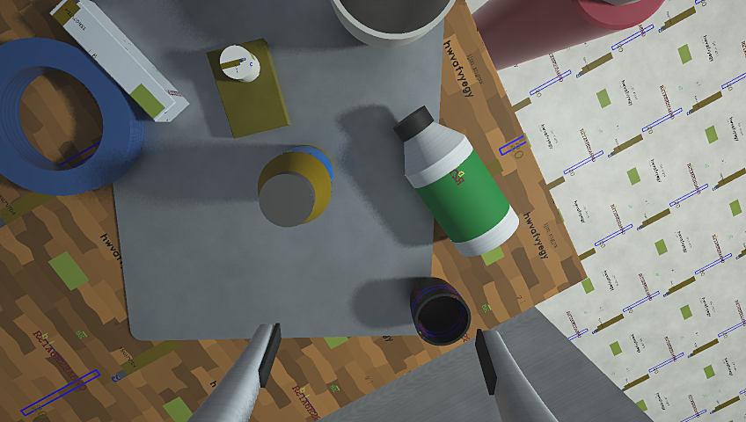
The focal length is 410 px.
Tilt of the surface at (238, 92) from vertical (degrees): 90°
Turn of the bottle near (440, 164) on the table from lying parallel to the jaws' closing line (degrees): 53°
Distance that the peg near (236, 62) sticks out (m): 0.028 meters
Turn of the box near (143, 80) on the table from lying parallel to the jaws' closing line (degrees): 48°
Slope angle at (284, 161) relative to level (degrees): 67°
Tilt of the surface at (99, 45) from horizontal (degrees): 0°
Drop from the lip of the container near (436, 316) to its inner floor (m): 0.035 meters
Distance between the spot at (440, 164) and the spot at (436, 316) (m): 0.154 meters
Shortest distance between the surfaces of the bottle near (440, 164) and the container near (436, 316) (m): 0.031 meters
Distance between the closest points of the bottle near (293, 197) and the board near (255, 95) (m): 0.018 meters
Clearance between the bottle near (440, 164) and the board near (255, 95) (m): 0.082 meters
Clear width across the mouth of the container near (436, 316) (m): 0.043 meters
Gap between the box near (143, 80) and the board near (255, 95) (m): 0.029 meters
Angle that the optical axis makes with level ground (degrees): 77°
